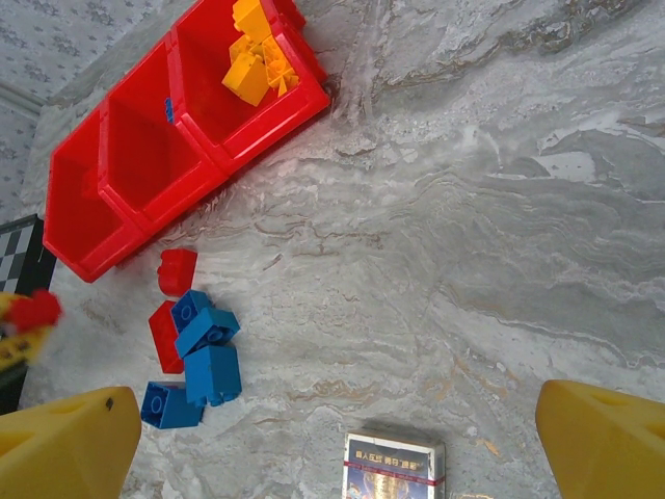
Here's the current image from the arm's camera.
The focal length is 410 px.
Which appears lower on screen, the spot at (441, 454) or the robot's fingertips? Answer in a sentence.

In the photo, the spot at (441, 454) appears lower than the robot's fingertips.

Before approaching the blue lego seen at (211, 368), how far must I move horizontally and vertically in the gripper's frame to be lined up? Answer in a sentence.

In the gripper's own frame, pointing the fingers straight at the blue lego seen at (211, 368) calls for a shift of 9.9 centimeters left and 15.3 centimeters down.

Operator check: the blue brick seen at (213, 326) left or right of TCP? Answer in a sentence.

It's left for the blue brick seen at (213, 326).

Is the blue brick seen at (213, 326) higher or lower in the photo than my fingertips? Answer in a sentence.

The blue brick seen at (213, 326) is higher in the photo.

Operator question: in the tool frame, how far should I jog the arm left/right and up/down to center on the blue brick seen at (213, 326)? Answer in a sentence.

It's 10.3 centimeters left and 13.5 centimeters down in the gripper's frame.

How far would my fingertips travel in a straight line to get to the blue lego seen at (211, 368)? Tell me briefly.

Around 26.0 centimeters, I'd say.

